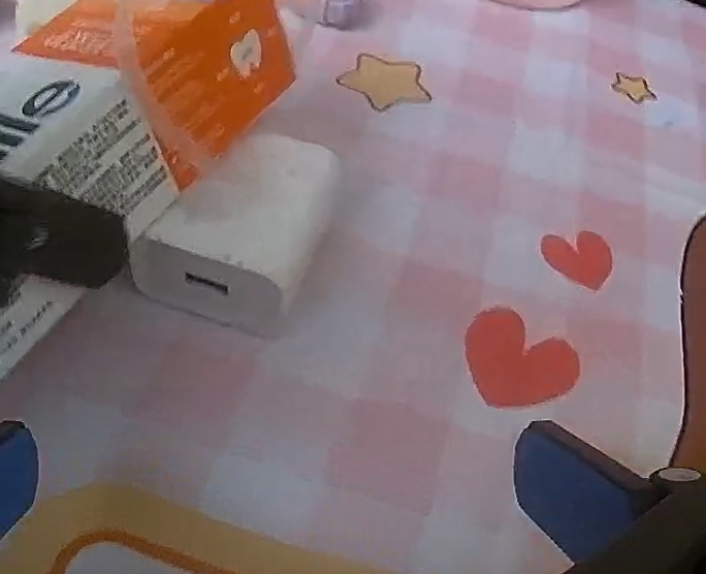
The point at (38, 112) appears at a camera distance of 166mm.
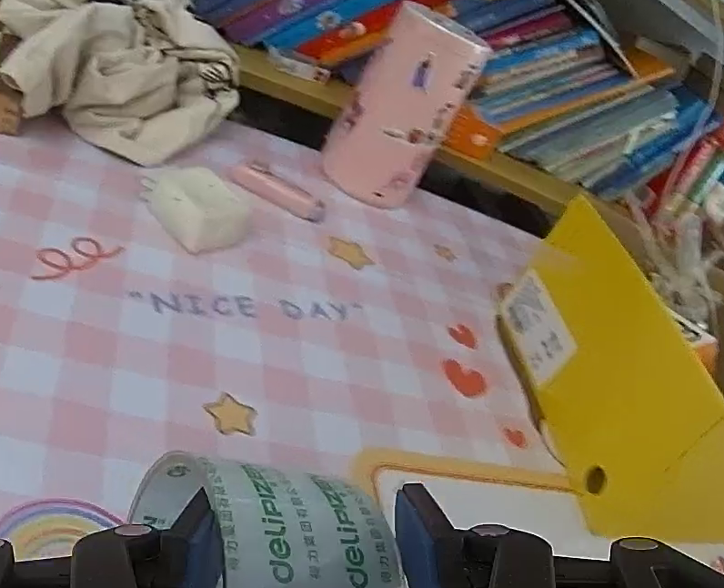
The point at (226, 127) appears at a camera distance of 562mm.
